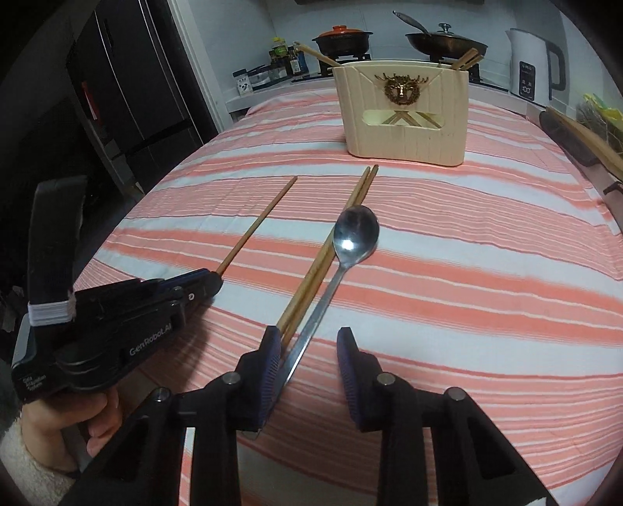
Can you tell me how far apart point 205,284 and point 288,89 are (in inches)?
28.92

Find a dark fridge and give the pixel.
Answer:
(129, 97)

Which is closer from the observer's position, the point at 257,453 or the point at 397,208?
the point at 257,453

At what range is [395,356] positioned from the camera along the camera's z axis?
0.127 m

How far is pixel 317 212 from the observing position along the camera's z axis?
0.226m

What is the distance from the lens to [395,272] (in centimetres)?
16.3

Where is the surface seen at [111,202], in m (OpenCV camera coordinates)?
(-2.928, -0.998, 2.596)

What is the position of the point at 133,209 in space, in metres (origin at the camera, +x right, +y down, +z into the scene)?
(-0.362, -0.125, 0.392)

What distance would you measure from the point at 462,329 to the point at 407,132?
0.222 meters

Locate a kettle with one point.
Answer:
(534, 65)

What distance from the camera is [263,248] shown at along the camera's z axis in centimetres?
21.1

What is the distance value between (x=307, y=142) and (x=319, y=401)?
36.2 cm

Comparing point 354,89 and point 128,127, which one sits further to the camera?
point 128,127

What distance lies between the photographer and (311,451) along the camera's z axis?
0.335ft

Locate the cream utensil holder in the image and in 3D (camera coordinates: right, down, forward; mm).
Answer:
(405,116), at (111, -173, 214)

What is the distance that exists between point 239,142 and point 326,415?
499mm

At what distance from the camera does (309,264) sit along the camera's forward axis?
0.613ft

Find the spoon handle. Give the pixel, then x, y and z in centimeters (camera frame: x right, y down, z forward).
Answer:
[311,331], at (0.3, 4.0, 15.0)

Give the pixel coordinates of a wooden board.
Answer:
(584, 136)

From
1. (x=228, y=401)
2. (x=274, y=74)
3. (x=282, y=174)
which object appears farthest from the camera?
(x=274, y=74)

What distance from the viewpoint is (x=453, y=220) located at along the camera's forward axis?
0.181m

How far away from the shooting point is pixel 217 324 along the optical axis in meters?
0.170
